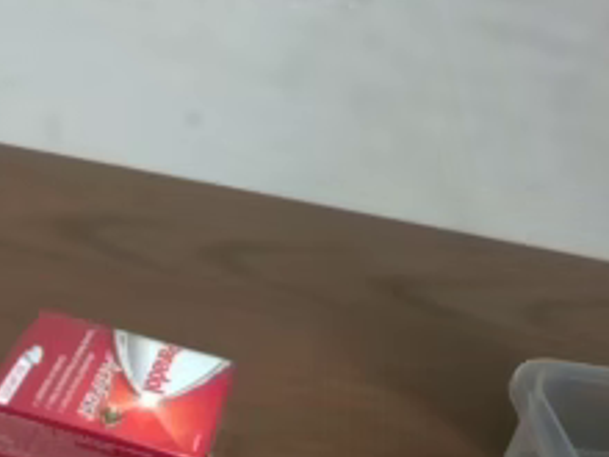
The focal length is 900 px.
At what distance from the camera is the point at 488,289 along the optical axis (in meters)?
0.580

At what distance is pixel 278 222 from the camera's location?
58.9 centimetres

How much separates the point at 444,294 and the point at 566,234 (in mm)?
149

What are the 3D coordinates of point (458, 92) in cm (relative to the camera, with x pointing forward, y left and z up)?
(60.9, -10.0, 8.7)

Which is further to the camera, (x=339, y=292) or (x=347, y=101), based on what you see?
(x=347, y=101)

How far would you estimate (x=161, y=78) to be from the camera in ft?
1.939

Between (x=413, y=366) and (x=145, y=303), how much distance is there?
145mm

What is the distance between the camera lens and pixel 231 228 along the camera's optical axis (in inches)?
22.34

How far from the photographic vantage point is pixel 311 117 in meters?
0.609

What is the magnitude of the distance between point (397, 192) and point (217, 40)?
161 millimetres

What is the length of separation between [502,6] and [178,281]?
27.2 cm

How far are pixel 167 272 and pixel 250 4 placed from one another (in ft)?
0.606

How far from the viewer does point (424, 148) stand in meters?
0.623

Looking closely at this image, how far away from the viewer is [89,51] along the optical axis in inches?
22.83

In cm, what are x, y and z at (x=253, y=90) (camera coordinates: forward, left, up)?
(59.8, 3.4, 8.8)

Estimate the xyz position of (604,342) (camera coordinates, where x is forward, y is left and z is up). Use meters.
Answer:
(0.553, -0.183, -0.070)

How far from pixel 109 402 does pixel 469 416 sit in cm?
19.1

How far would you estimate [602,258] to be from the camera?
671 mm

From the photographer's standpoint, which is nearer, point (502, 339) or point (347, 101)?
point (502, 339)

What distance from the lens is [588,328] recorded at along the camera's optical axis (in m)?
0.567
